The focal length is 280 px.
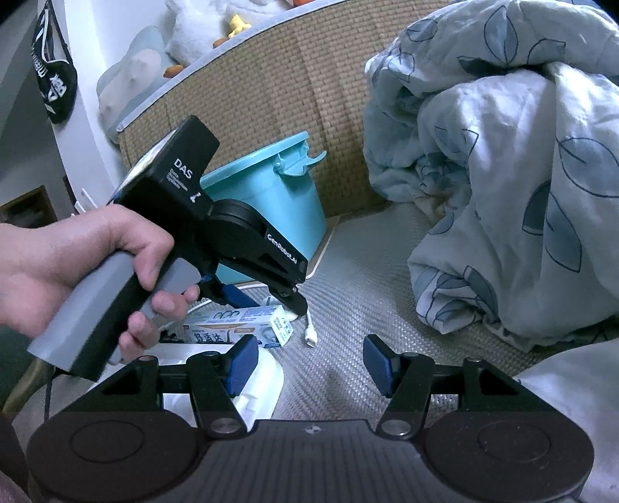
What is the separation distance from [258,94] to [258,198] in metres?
0.331

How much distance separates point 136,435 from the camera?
0.046 metres

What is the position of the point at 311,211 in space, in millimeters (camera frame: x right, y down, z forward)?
(3, -89, 402)

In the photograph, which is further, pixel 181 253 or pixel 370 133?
pixel 370 133

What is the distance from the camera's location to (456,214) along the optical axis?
0.773 feet

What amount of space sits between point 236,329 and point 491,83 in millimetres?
283

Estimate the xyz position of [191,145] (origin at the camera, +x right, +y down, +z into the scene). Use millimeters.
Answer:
(-72, -79, 153)

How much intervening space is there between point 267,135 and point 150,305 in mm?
472

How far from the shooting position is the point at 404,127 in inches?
12.57

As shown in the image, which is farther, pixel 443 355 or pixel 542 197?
pixel 443 355

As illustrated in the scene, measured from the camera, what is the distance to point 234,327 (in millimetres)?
258

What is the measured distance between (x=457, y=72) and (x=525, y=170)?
0.337ft

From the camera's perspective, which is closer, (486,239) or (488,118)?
(488,118)

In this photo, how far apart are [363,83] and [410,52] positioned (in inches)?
11.89

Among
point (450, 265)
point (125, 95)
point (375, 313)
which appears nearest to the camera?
point (450, 265)

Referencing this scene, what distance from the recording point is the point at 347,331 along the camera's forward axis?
0.233 metres

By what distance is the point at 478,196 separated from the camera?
15.3 cm

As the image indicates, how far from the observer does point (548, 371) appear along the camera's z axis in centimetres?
8.2

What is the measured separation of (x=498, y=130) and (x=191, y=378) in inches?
7.35

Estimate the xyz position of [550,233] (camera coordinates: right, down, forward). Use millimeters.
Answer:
(116, -20, 102)

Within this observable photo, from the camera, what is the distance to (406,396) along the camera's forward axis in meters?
0.067

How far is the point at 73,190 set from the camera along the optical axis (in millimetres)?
736

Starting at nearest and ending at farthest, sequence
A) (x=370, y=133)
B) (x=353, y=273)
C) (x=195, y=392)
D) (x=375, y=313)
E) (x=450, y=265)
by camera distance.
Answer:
(x=195, y=392) → (x=450, y=265) → (x=375, y=313) → (x=353, y=273) → (x=370, y=133)
